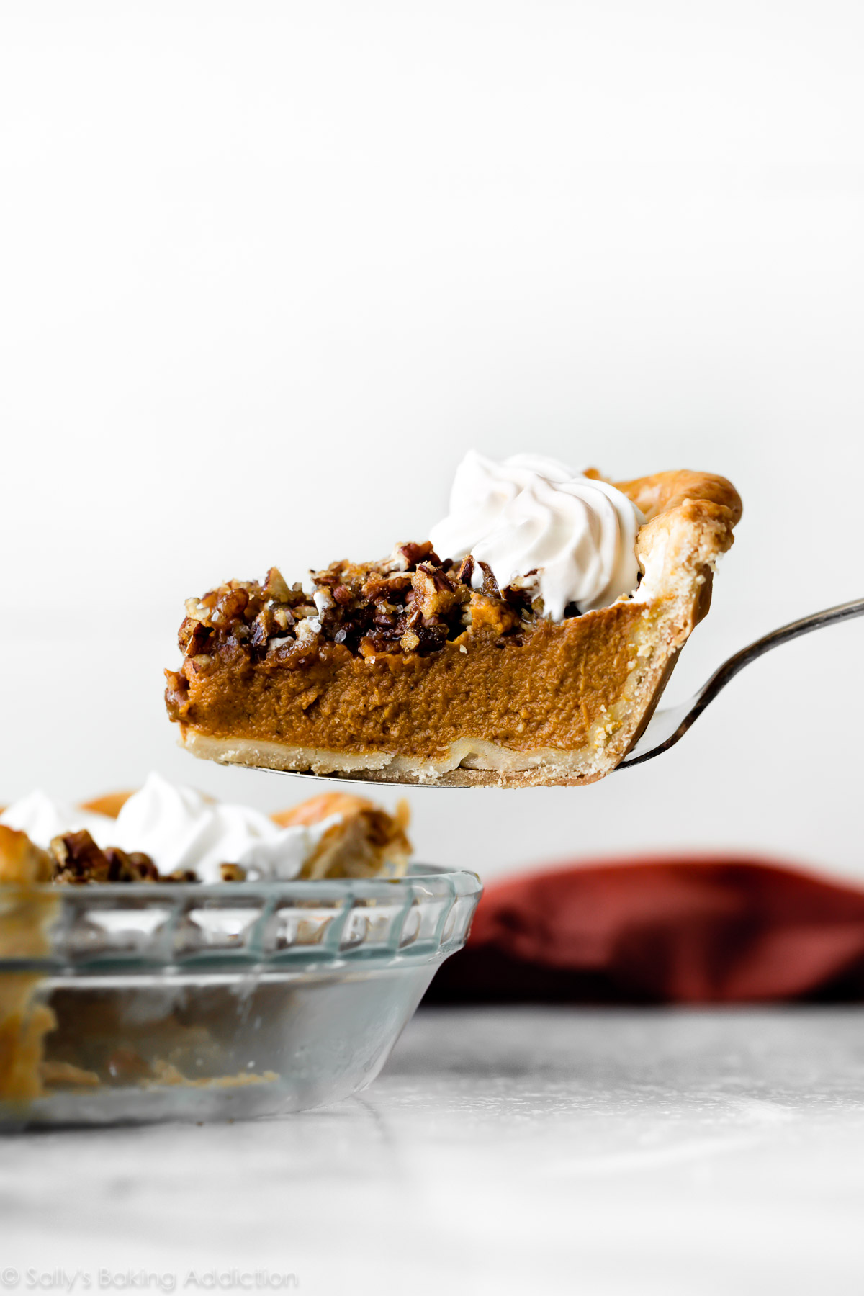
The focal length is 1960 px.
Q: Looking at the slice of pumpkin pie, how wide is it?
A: 67 millimetres
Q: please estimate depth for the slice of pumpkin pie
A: 401 millimetres
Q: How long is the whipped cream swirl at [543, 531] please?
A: 41 millimetres
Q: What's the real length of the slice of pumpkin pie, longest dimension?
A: 120 millimetres
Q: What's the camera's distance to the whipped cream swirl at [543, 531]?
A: 402 millimetres
